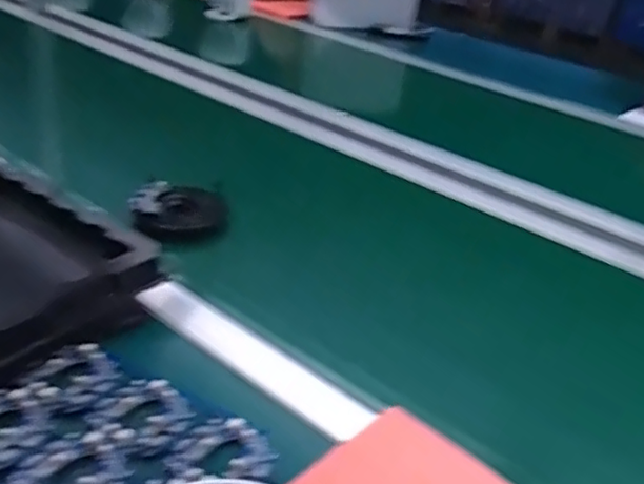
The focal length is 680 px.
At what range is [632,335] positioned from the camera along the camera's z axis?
1007mm

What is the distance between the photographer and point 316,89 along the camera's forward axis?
179.8 cm

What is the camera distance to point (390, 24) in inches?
64.61

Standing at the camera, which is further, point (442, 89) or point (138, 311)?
point (442, 89)

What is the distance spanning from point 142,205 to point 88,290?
20.3 centimetres

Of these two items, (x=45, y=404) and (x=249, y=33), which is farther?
(x=249, y=33)

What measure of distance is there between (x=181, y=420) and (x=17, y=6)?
1.198m

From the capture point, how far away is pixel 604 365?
1018mm

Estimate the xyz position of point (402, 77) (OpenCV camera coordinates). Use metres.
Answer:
(0.197, -0.402, 1.670)

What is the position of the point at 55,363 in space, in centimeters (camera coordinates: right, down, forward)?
(-20.3, 9.2, 52.1)

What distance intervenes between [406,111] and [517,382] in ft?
3.072

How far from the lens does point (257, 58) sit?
65.70 inches

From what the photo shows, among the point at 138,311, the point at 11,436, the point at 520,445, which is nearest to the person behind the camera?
the point at 11,436

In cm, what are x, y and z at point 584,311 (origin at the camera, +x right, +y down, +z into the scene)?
(39.8, 10.6, 103.7)

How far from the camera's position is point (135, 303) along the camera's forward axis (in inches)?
22.73

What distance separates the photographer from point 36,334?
509 millimetres

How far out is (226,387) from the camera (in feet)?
2.070

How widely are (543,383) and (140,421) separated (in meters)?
0.762

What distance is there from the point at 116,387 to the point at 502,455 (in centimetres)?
78.0

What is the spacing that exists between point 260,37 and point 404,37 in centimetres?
34.2

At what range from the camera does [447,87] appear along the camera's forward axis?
1.678 metres

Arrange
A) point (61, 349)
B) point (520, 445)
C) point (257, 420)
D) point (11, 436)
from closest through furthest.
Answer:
point (11, 436)
point (61, 349)
point (257, 420)
point (520, 445)
